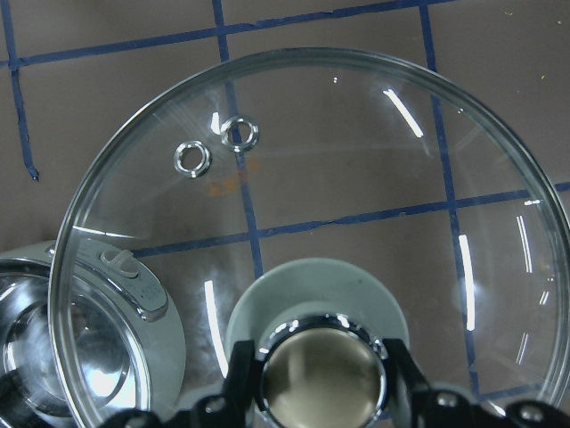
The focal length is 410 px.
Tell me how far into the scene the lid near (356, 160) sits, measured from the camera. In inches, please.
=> 18.7 in
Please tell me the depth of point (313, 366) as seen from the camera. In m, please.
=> 0.135 m
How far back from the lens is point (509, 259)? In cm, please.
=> 46.8 cm
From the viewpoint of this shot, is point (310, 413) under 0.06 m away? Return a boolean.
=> False
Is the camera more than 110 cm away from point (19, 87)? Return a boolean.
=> False
